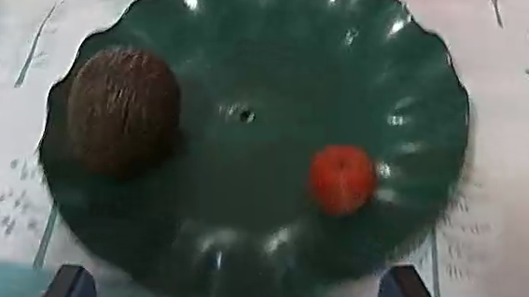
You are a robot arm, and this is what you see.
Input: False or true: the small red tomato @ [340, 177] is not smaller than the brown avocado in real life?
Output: False
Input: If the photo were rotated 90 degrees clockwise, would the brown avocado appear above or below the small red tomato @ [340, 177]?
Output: Above
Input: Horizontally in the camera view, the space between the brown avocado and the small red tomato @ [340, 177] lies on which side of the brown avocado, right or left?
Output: Right
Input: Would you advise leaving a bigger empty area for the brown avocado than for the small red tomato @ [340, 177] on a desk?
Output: Yes
